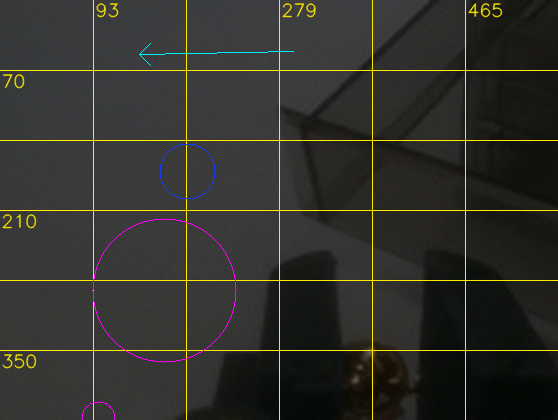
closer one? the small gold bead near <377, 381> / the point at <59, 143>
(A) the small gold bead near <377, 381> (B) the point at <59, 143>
A
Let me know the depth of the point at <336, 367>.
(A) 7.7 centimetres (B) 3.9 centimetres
A
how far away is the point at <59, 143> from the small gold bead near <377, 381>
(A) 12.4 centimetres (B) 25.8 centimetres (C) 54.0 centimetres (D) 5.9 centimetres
B
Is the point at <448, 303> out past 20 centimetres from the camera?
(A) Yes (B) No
B
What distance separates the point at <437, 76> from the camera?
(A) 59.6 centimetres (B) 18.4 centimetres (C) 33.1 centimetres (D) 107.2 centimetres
B
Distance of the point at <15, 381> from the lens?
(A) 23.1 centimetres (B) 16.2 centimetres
A
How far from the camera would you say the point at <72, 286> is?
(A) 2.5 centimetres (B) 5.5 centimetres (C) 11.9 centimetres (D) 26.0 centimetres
D
